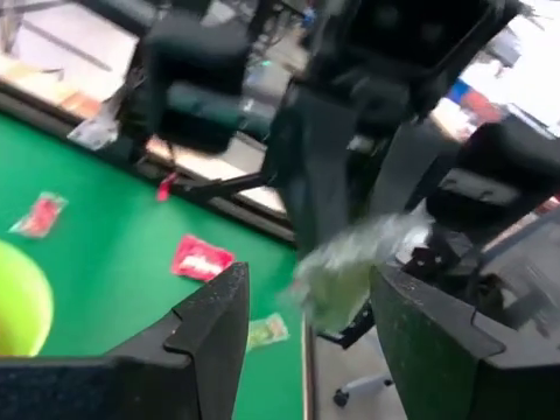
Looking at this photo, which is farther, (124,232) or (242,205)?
(242,205)

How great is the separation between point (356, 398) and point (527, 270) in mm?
905

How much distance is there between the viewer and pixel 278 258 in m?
0.66

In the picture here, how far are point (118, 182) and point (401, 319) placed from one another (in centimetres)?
58.9

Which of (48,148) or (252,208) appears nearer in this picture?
(48,148)

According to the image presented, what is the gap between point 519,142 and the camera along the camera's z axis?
0.16 m

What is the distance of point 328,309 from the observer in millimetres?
116

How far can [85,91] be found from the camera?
2.454ft

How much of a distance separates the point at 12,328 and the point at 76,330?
7.9 centimetres

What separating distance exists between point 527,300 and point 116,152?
162.7 centimetres

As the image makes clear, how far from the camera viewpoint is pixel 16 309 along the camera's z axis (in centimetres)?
31.5

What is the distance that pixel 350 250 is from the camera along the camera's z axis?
4.48 inches

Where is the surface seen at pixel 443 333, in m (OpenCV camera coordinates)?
(0.030, 0.022, 0.068)

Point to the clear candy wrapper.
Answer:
[350, 267]

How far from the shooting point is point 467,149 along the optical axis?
0.18 metres

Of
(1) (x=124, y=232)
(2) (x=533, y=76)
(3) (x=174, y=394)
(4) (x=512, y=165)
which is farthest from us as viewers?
(2) (x=533, y=76)

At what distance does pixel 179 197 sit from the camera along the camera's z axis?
2.121 ft

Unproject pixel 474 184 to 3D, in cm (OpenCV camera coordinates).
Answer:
(9.2, -1.2, 17.9)
